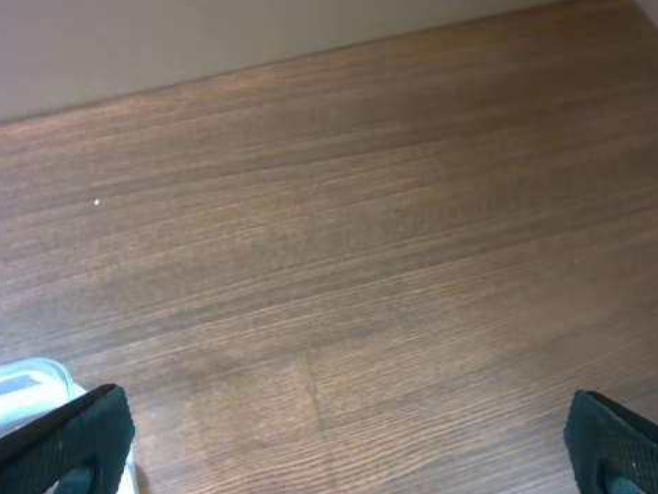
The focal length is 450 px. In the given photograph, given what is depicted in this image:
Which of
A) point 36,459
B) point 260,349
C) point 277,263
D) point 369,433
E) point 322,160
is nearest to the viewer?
point 36,459

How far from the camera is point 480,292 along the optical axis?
1.214 feet

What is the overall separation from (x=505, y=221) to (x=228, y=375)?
26.7cm

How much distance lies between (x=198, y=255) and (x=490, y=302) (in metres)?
0.244

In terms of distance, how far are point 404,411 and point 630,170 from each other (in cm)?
32.0

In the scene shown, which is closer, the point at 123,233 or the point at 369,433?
the point at 369,433

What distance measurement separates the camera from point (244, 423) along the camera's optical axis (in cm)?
32.7

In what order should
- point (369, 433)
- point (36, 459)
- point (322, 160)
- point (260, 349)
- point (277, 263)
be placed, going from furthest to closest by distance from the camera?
1. point (322, 160)
2. point (277, 263)
3. point (260, 349)
4. point (369, 433)
5. point (36, 459)

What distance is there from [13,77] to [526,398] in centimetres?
49.1

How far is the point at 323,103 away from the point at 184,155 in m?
0.140

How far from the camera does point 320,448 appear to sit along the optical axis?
0.322 metres

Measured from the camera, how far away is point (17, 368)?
24.2cm

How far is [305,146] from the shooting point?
0.420 metres

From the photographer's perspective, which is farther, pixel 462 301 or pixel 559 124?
pixel 559 124

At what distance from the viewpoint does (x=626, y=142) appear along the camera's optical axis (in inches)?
17.09

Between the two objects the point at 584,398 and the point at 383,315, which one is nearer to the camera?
the point at 584,398

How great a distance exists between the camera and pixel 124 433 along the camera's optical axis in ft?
0.313

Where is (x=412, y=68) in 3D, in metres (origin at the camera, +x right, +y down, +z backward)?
(0.087, -0.184, -0.462)

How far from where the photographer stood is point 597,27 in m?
0.495

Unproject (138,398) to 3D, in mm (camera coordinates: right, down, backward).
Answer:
(-138, 110, -332)

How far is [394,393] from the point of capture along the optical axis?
0.337 metres

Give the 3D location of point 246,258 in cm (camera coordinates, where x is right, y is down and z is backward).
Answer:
(-6.7, 0.9, -37.6)

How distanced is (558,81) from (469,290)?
0.857 feet
